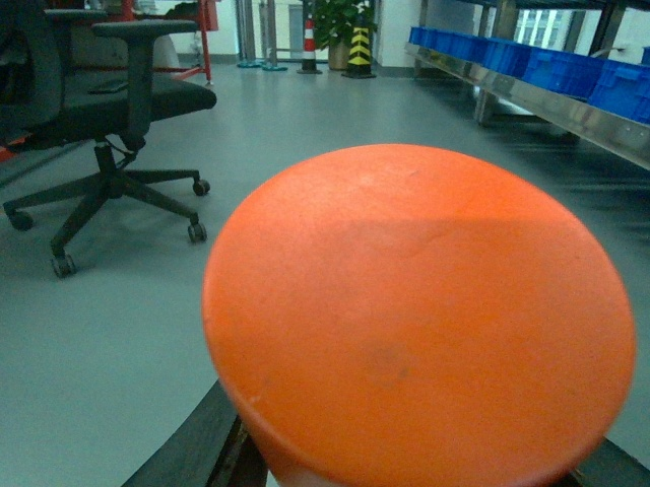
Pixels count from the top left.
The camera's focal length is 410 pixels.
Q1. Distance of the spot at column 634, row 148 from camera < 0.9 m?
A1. no

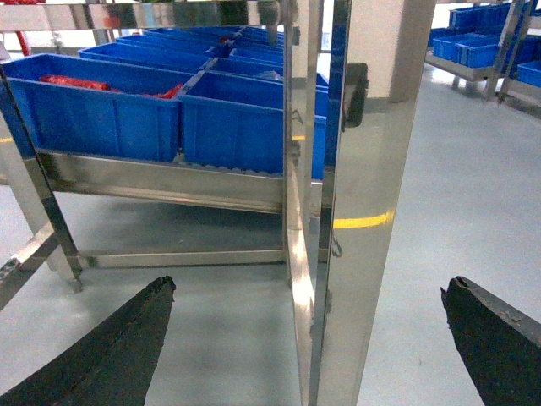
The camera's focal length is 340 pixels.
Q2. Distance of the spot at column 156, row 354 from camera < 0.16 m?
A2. yes

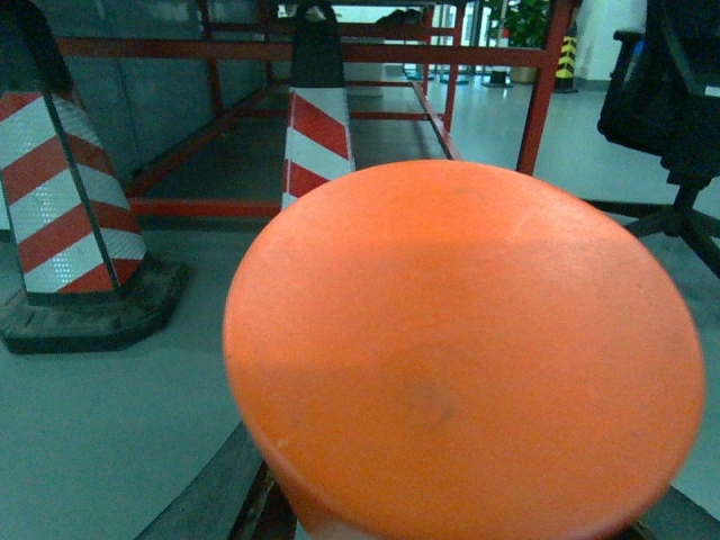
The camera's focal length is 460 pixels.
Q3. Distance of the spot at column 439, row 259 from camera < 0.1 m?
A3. yes

